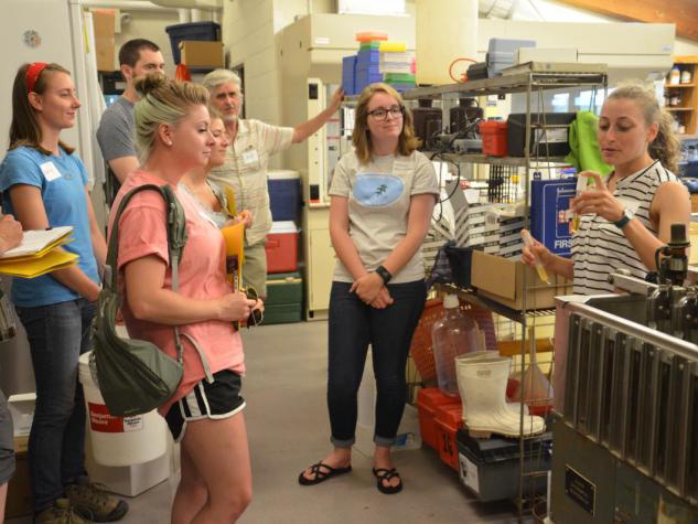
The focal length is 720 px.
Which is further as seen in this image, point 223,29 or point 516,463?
point 223,29

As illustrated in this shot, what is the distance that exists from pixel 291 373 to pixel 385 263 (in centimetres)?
185

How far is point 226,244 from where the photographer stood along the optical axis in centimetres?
183

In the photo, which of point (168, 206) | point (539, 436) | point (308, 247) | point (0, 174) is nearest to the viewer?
point (168, 206)

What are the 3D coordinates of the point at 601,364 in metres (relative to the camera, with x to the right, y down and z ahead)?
(0.46, 0.18, 1.30)

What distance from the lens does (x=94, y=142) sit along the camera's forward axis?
3.85 m

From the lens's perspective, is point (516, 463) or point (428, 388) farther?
point (428, 388)

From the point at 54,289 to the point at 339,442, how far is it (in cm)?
132

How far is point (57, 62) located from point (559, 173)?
7.50 feet

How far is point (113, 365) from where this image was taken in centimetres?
166

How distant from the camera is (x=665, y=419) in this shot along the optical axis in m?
1.18

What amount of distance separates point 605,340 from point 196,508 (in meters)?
1.19

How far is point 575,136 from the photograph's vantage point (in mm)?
2510

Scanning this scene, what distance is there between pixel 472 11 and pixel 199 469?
3.01m

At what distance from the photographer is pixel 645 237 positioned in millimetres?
1992

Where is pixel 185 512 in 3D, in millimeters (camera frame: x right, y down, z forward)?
(-432, 663, 1928)

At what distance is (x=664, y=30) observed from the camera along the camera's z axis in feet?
20.4

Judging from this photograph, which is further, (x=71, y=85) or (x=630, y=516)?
(x=71, y=85)

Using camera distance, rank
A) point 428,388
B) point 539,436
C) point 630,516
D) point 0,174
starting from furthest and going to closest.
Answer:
point 428,388 > point 539,436 > point 0,174 > point 630,516

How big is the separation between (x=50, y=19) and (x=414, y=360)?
7.50ft

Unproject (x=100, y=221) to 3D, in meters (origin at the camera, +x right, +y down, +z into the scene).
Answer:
(-1.32, -0.22, 3.86)

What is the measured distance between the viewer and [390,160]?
2912 millimetres

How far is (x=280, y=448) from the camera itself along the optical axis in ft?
11.1
